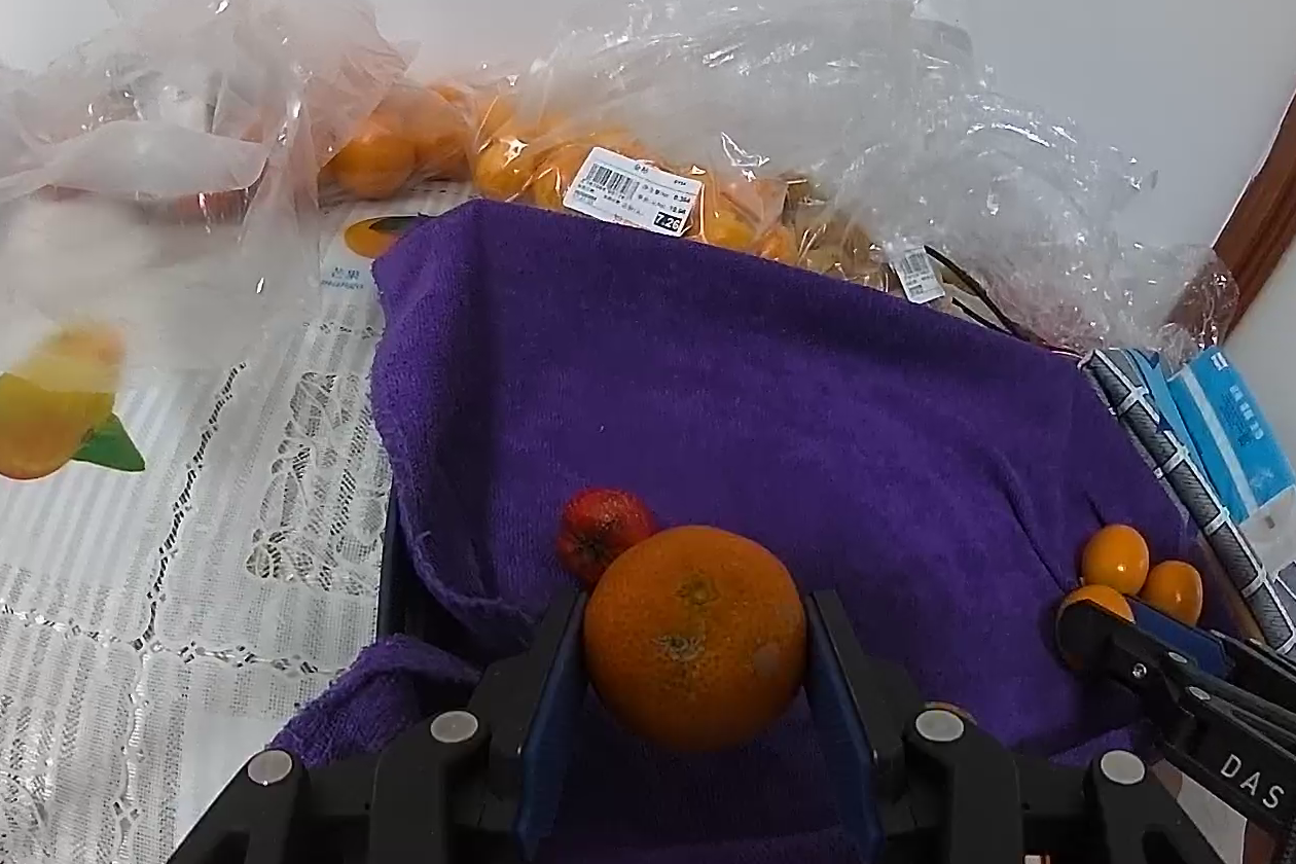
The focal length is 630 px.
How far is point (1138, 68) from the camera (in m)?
0.353
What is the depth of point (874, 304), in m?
0.265
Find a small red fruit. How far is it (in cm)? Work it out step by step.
Location: (603, 530)
Edge pixels: (560, 560), (634, 495)
Apparent size = sqrt((634 - 560)^2 + (560 - 495)^2) = 98 px
Real size: about 2.4 cm
Distance from the camera = focal length * real size / apparent size = 630 * 2.4 / 98 = 15.4 cm
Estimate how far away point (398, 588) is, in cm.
10.5
